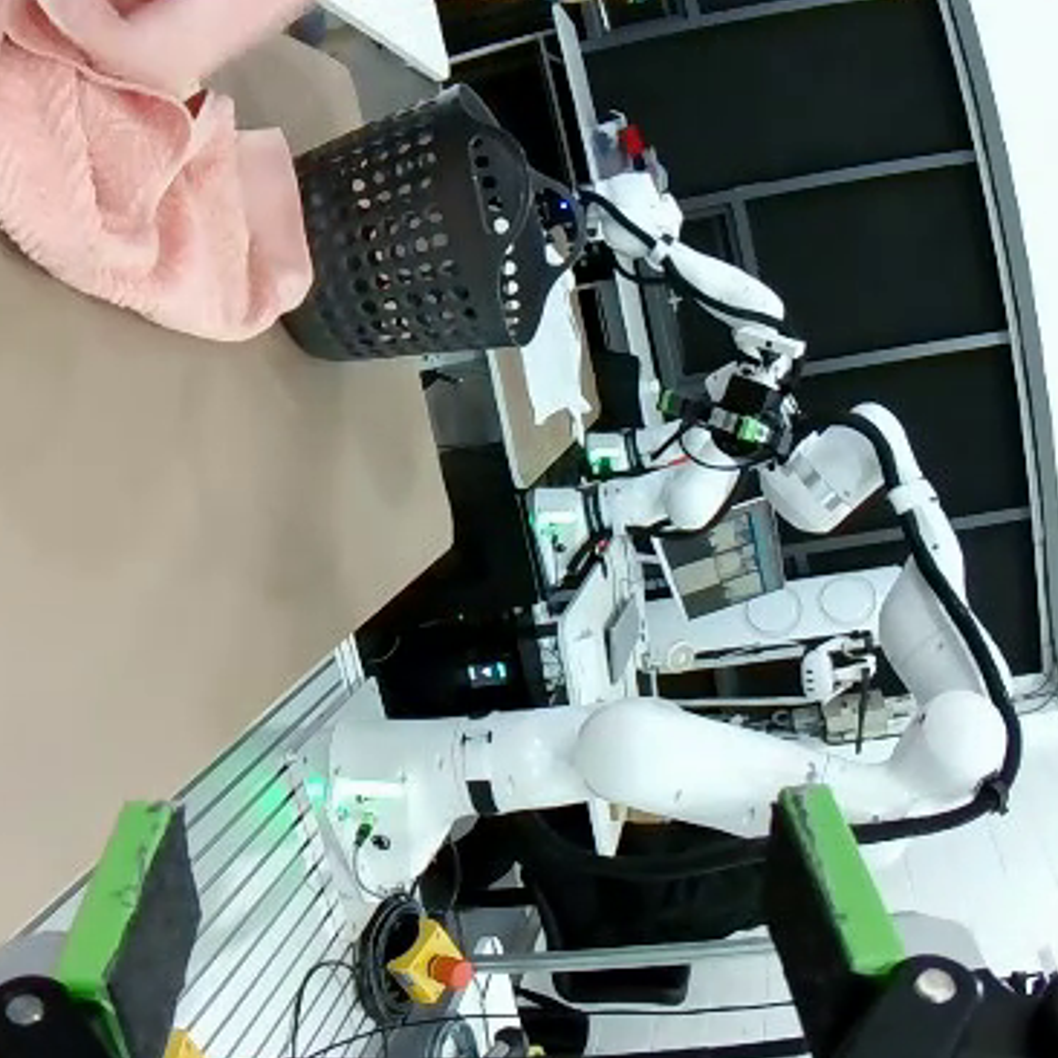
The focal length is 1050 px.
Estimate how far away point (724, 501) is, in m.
2.095
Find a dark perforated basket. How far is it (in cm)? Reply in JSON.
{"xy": [426, 244], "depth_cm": 80.7}
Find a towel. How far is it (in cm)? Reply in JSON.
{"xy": [47, 79], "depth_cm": 54.7}
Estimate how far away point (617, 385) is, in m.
3.675
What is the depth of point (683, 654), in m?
3.153
